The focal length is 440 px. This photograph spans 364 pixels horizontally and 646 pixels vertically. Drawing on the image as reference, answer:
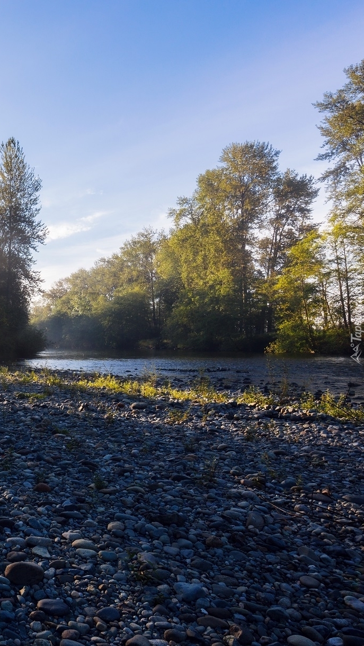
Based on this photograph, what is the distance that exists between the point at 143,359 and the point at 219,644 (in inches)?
1232

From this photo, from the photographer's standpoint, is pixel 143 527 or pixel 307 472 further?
pixel 307 472

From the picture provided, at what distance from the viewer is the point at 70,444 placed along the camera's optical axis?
6.87 m

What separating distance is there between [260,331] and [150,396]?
3119cm

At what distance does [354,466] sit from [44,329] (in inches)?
1443

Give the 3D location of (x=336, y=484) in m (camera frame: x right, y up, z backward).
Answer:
(2.09, -2.18, -5.93)

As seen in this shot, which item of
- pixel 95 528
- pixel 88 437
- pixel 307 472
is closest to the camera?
pixel 95 528

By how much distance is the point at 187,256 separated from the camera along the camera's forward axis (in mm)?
49844

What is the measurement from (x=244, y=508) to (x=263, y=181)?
40.8 meters

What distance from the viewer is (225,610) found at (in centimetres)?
319

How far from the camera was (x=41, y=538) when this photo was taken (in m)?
3.82

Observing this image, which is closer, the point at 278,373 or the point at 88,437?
the point at 88,437

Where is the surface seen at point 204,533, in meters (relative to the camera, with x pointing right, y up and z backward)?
(0.22, -2.09, -4.36)

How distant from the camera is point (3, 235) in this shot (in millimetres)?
34500

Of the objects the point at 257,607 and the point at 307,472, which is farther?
the point at 307,472

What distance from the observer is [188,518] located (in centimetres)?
470

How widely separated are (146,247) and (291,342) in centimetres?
3642

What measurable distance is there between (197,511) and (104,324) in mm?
54004

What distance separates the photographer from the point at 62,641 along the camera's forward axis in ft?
8.69

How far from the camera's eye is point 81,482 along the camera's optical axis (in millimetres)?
5453

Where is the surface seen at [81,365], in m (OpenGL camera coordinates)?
(-6.56, -2.78, -28.78)

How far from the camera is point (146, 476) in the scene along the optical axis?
5805mm

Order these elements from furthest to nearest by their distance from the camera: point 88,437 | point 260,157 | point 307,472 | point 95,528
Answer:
1. point 260,157
2. point 88,437
3. point 307,472
4. point 95,528
